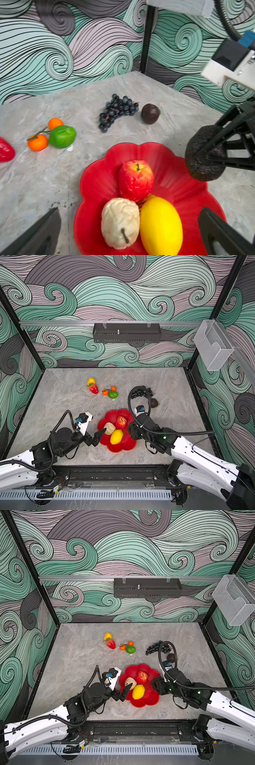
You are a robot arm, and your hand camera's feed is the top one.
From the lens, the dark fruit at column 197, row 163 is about 0.210 m away.
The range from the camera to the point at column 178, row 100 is 0.625 m.
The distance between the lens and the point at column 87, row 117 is 0.483 m.
